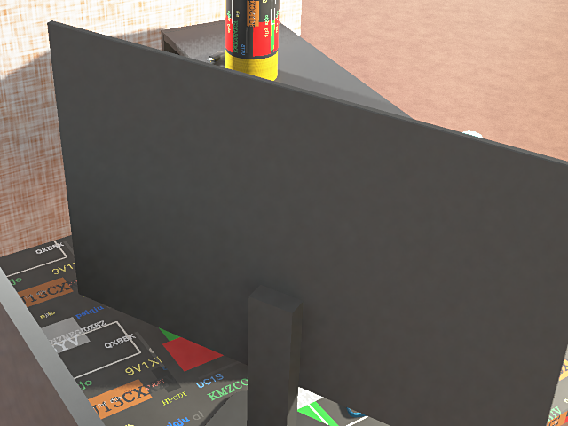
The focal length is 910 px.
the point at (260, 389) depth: 106.4 centimetres.
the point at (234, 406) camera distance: 123.1 centimetres.
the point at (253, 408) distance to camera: 108.8 centimetres.
